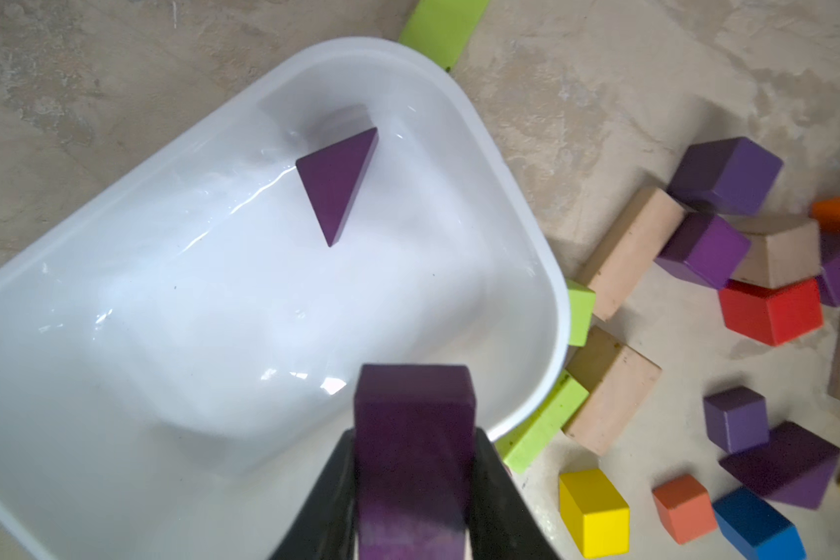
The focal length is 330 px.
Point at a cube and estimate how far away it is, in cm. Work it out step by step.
Location: (774, 316)
Opposite edges: (770, 289), (771, 345)
Apparent span = sqrt((771 - 770)^2 + (345 - 289)^2) = 56 px
True span: about 3.1 cm
Distance from the camera = focal length * true span / apparent span = 330 * 3.1 / 56 = 18.3 cm
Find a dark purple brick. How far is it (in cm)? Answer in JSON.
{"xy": [734, 410], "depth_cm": 20.8}
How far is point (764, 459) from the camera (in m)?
0.218
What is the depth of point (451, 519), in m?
0.079
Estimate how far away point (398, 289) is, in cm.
19.2
